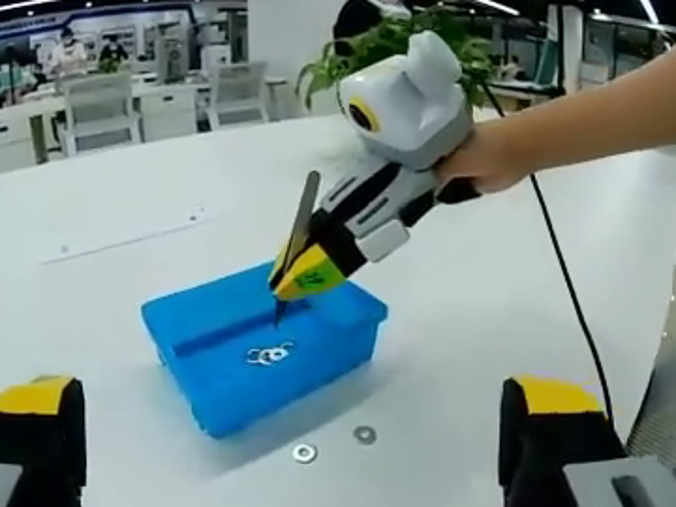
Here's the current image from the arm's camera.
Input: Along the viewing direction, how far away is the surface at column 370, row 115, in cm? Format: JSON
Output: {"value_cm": 24.2}
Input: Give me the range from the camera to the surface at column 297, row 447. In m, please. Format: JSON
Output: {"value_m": 0.252}
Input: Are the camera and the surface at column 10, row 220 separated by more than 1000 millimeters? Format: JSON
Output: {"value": false}
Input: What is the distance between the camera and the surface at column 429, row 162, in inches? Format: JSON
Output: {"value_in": 9.7}
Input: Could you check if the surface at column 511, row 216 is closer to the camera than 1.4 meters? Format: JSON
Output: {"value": true}
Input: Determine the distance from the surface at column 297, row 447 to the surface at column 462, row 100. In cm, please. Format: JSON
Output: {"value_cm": 25.9}
